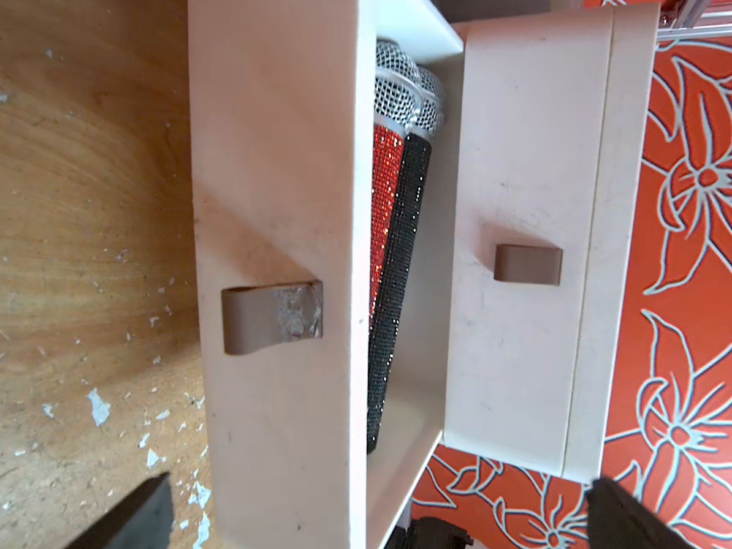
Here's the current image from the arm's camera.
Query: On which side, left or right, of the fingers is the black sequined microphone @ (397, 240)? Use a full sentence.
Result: Relative to the end effector, the black sequined microphone @ (397, 240) falls on the right.
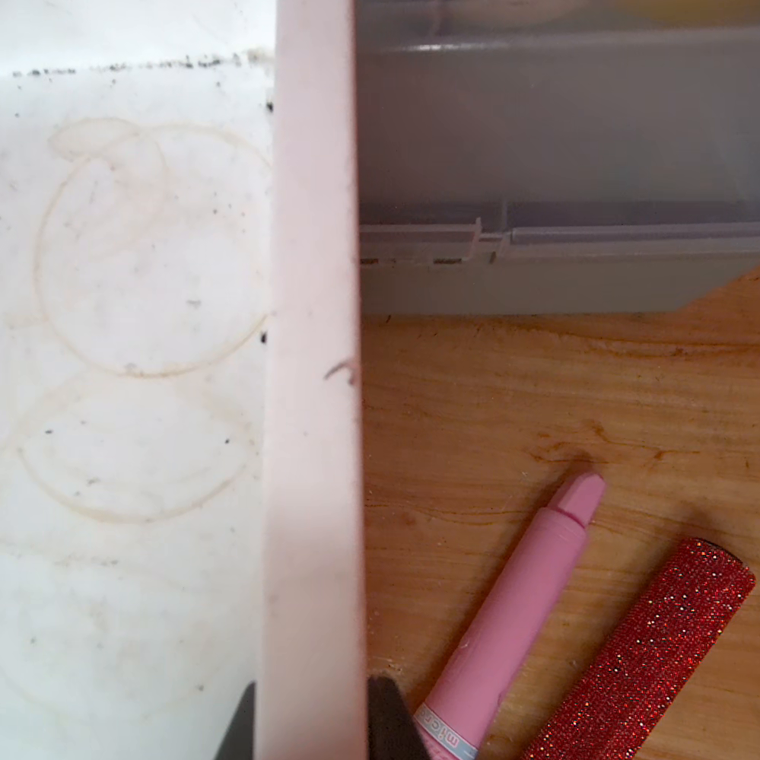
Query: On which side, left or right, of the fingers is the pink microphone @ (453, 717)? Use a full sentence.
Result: Relative to the end effector, the pink microphone @ (453, 717) falls on the right.
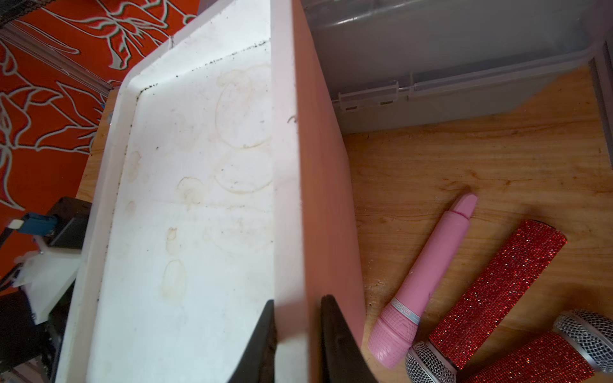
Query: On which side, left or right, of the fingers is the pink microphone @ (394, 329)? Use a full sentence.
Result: Relative to the end effector, the pink microphone @ (394, 329) falls on the right.
